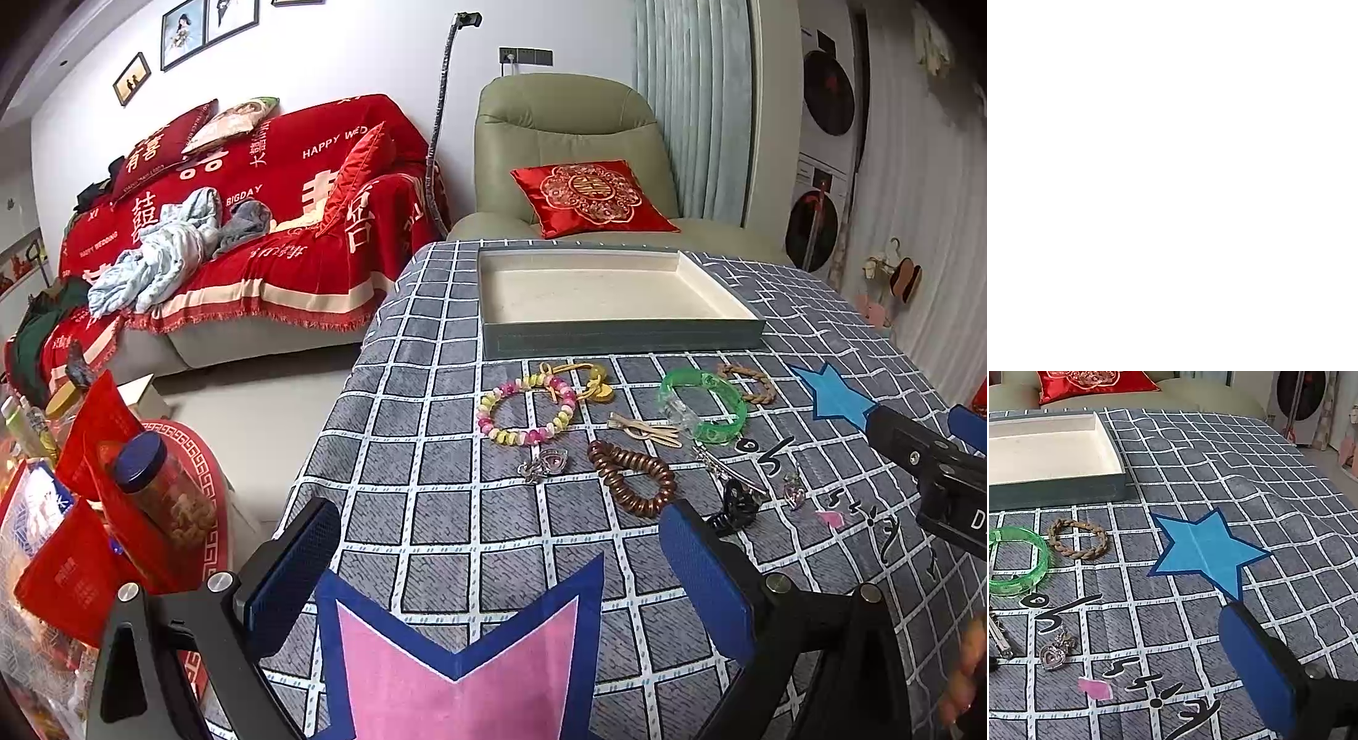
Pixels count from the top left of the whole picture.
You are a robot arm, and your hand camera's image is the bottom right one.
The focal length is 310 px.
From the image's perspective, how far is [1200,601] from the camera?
0.852 ft

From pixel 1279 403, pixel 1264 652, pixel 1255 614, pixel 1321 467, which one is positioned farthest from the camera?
pixel 1321 467

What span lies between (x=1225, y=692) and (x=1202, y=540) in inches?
6.20

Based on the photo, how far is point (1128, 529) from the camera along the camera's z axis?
0.308 meters

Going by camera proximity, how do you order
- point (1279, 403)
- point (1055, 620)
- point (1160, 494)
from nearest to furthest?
point (1055, 620)
point (1160, 494)
point (1279, 403)

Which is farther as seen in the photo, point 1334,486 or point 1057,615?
point 1334,486

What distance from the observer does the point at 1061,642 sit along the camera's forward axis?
206 millimetres

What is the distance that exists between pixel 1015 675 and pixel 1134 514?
0.204 metres

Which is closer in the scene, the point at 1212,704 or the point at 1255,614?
the point at 1212,704

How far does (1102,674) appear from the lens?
0.648 ft

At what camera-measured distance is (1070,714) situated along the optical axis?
171 mm

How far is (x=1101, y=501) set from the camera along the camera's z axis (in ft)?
1.076

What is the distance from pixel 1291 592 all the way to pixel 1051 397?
0.922m

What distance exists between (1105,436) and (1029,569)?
0.787 feet

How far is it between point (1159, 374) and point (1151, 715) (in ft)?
4.576

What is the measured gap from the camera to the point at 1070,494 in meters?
0.307

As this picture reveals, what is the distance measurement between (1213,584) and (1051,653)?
148 millimetres

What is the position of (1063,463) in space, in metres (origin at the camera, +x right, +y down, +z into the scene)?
(-0.141, -0.120, 0.373)

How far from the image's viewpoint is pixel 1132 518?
321mm

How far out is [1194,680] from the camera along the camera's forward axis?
207 millimetres

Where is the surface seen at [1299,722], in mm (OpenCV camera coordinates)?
(33, 40, 63)

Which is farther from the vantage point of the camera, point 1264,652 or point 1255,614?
point 1255,614

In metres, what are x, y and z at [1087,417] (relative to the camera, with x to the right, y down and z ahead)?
(-0.130, -0.221, 0.446)
